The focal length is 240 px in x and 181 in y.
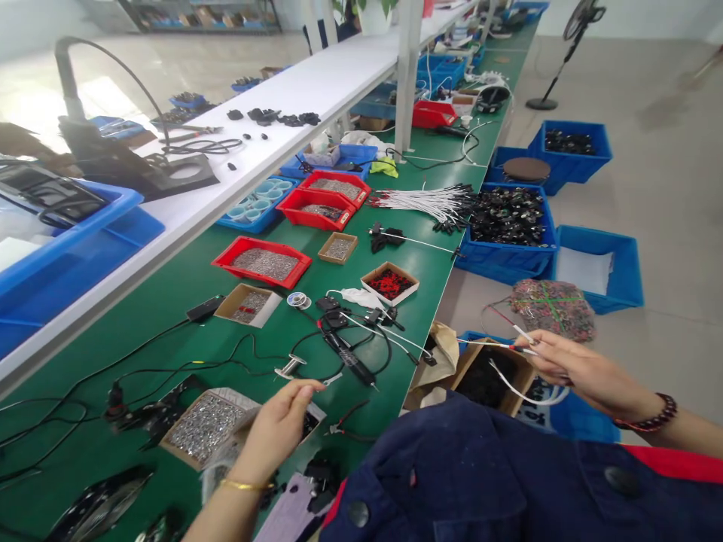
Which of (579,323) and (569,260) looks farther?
(569,260)

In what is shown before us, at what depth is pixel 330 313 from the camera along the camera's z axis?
2.373 feet

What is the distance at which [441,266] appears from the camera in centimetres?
85.0

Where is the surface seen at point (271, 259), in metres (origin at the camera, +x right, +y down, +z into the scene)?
(-0.305, -0.054, 0.843)

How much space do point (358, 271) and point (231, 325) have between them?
0.458 m

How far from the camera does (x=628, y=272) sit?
4.369ft

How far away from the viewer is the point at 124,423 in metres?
0.599

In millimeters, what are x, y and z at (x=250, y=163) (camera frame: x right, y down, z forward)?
(-213, -275, 471)

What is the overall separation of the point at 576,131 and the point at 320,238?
2.249m

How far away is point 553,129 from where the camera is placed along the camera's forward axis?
166.9cm

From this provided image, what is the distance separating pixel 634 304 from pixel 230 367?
1.897m

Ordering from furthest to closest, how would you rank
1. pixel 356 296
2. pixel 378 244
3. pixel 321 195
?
pixel 321 195
pixel 378 244
pixel 356 296

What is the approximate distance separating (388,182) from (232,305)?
0.951m

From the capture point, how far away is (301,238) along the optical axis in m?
0.953

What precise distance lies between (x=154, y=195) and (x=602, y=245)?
223.0 cm

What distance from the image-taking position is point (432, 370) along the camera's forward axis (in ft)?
2.698

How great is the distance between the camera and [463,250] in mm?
1302

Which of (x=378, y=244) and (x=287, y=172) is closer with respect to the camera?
(x=378, y=244)

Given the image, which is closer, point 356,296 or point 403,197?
point 356,296

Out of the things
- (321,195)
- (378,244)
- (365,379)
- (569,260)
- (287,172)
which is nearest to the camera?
(365,379)

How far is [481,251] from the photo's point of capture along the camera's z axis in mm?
1228

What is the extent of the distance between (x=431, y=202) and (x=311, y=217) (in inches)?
19.43

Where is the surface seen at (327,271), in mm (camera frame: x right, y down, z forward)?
(-118, -1, 858)
